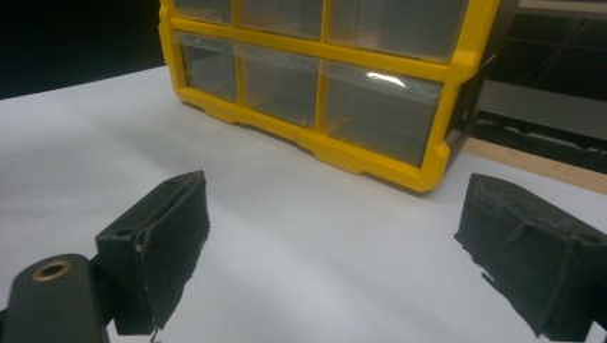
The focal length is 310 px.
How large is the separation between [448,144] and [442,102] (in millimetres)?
48

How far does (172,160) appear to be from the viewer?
1.117ft

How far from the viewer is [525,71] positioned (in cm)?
151.4

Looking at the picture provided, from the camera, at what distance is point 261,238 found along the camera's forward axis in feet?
0.809

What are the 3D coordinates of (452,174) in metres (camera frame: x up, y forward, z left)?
(-0.003, 0.330, -0.158)

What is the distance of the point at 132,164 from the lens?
33.2 cm

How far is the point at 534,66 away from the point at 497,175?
1.545m

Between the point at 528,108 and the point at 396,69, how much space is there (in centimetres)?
171.5

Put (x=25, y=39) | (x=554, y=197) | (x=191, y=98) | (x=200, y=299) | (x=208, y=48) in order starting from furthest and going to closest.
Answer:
1. (x=25, y=39)
2. (x=191, y=98)
3. (x=208, y=48)
4. (x=554, y=197)
5. (x=200, y=299)

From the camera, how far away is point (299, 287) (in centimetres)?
21.0

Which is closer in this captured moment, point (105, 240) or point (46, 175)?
point (105, 240)

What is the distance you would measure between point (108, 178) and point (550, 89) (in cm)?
184.6

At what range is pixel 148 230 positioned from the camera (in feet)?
0.219

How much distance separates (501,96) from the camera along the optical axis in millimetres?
1634

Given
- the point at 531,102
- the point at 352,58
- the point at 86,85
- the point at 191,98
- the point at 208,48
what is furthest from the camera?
the point at 531,102

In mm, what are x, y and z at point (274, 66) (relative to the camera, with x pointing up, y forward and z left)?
(117, 348, 32)

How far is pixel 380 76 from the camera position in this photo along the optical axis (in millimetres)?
268

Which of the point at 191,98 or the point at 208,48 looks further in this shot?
the point at 191,98

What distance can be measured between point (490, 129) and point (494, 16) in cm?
177.4

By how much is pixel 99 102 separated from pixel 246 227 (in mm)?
375

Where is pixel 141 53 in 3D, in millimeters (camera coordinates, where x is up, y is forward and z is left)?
(332, 874, 458)

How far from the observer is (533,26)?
1426mm

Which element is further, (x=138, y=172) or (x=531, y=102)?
(x=531, y=102)
